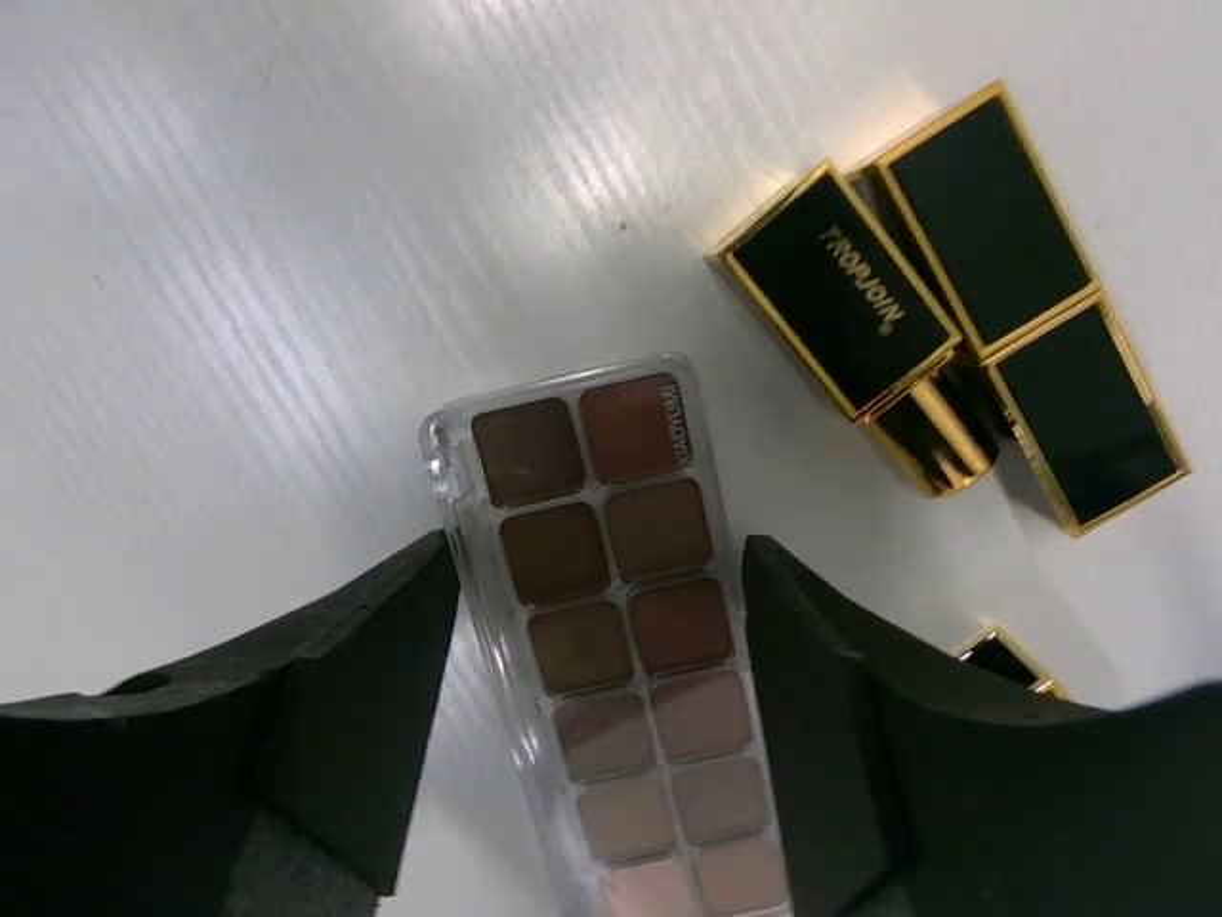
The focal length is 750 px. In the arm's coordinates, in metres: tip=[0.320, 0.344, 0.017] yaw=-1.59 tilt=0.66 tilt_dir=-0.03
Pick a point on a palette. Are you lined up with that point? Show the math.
Palette: pixel (575, 482)
Where the gripper would land if it went straight down: (598, 549)
Gap right in the picture: about -0.003 m
Gap up in the picture: about 0.015 m
Picture right, in the arm's axes = (cos(yaw), sin(yaw)) = (cos(-1.59), sin(-1.59)) = (-0.019, -1.000)
Picture up, in the arm's axes = (-sin(yaw), cos(yaw)) = (1.000, -0.019)
Move = gap right * picture right + gap up * picture up = -0.003 * (-0.019, -1.000) + 0.015 * (1.000, -0.019) = (0.015, 0.003) m
Goal = tip + move = (0.320, 0.344) + (0.015, 0.003) = (0.335, 0.347) m
Length of the move = sqrt(0.015^2 + 0.003^2) = 0.015 m
Lined up (within 0.02 m)? 0.015 < 0.02, so yes
